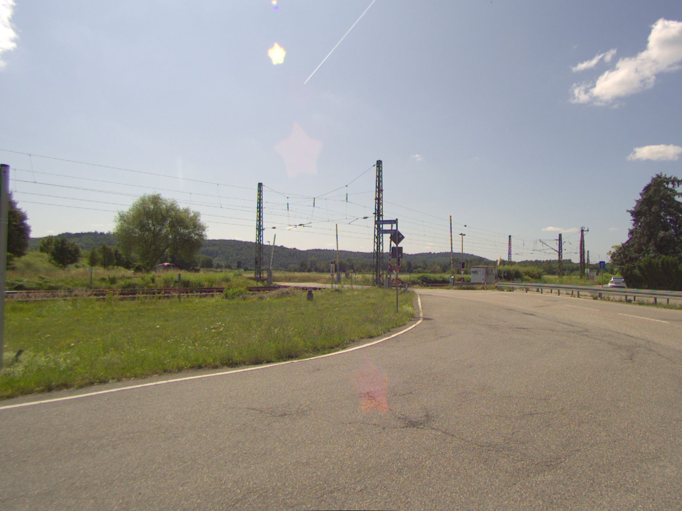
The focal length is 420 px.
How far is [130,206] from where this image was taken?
61459mm

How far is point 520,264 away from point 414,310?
148ft

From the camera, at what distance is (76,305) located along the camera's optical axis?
1920 cm

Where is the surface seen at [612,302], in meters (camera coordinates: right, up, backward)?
(14.36, -2.38, -21.89)

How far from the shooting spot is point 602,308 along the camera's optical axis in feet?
58.6

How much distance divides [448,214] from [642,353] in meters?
37.0

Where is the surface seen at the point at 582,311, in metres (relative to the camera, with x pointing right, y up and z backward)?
(9.18, -2.07, -15.77)

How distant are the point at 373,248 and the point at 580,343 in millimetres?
28132

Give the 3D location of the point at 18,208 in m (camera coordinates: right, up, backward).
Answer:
(-35.80, 5.02, -47.55)

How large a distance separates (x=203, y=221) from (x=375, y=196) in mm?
40456

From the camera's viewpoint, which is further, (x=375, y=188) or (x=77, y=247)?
(x=77, y=247)

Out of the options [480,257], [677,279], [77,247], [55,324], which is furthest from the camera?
[77,247]

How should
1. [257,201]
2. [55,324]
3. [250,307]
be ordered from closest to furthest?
1. [55,324]
2. [250,307]
3. [257,201]

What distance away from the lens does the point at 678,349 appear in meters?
8.29

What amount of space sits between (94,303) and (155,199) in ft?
147

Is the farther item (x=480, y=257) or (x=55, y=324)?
(x=480, y=257)

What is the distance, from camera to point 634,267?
34689 mm

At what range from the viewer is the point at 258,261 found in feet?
160

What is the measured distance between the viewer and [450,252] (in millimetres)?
43770

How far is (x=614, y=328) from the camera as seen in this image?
1133cm

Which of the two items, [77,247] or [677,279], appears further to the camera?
[77,247]

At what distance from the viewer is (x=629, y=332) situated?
1049 cm

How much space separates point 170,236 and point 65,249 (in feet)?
77.6
